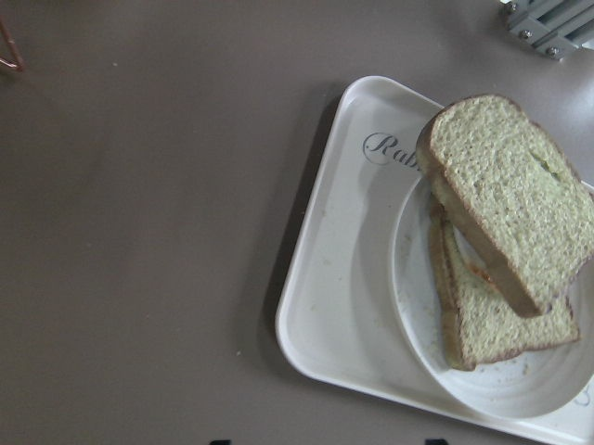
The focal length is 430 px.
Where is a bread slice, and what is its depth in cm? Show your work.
Position in the image: (504, 181)
Endpoints: (451, 105), (571, 280)
Size in the image = sqrt((571 - 451)^2 + (280 - 105)^2) = 212 px
True size: about 14.2 cm
Distance = focal length * true size / size in the image = 430 * 14.2 / 212 = 28.8 cm
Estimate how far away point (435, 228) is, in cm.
31.8
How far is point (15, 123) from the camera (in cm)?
24.4
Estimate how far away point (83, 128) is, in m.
0.26
